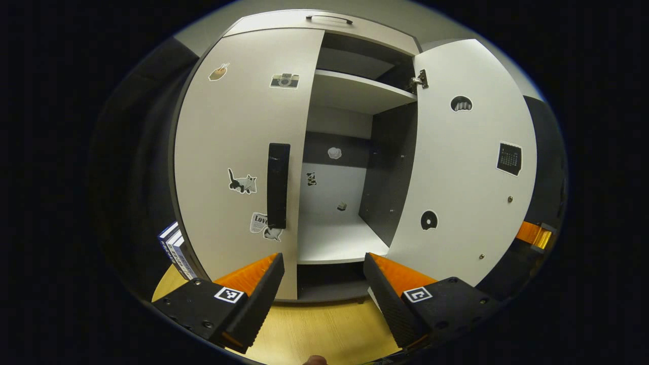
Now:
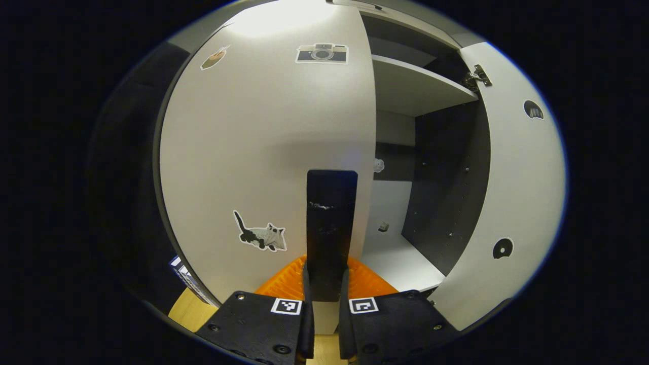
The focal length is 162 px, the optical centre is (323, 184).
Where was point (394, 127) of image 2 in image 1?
[357, 124]
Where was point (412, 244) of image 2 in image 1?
[364, 220]
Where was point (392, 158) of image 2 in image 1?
[353, 149]
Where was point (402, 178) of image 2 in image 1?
[359, 165]
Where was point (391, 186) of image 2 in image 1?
[350, 172]
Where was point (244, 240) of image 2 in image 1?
[230, 187]
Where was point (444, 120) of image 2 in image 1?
[393, 118]
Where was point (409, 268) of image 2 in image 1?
[358, 238]
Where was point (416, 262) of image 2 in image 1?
[365, 235]
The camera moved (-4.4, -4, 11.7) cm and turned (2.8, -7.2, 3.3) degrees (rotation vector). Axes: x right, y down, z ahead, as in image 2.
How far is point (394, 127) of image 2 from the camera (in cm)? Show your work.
Match in image 1: (357, 124)
Lens distortion: too large to triangulate
Depth ≈ 42.8 cm
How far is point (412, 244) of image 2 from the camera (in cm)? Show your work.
Match in image 1: (364, 220)
Lens distortion: too large to triangulate
Depth ≈ 42.9 cm
